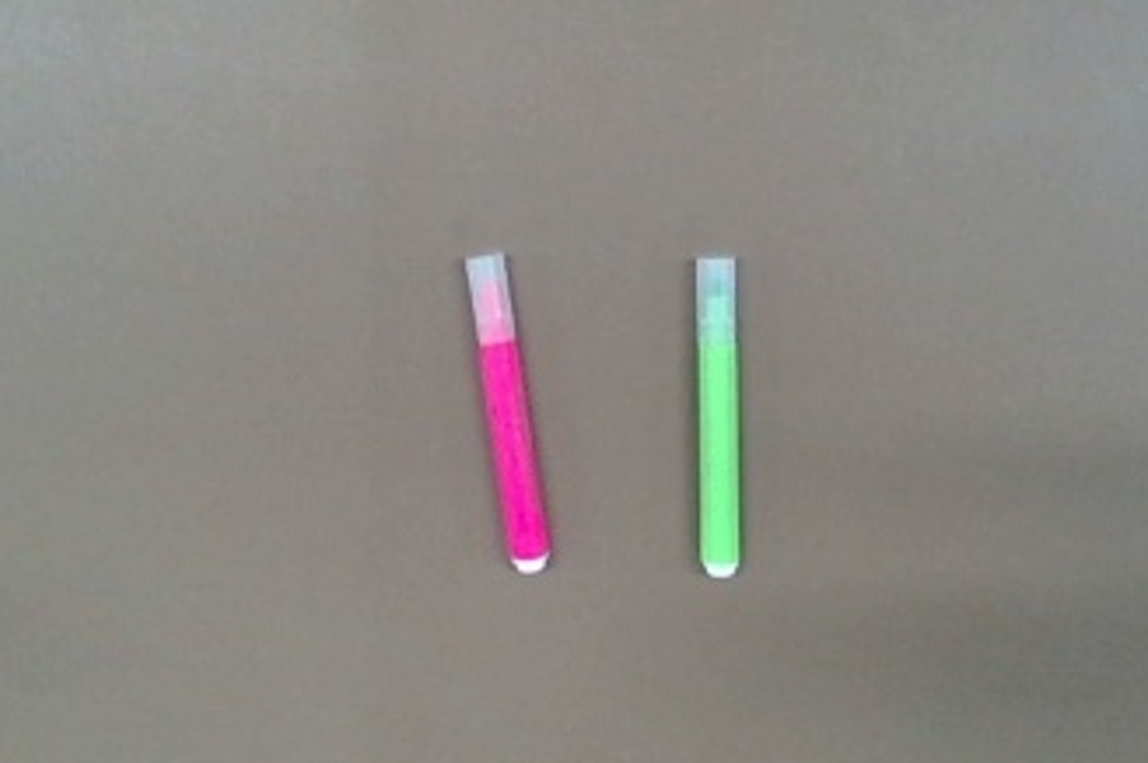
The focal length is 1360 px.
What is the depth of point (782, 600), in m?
0.570
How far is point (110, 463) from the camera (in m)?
0.569
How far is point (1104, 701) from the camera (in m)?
0.573
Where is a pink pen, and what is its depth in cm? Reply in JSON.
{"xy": [488, 274], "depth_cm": 55.0}
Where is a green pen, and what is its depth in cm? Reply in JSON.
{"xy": [712, 274], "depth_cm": 54.5}
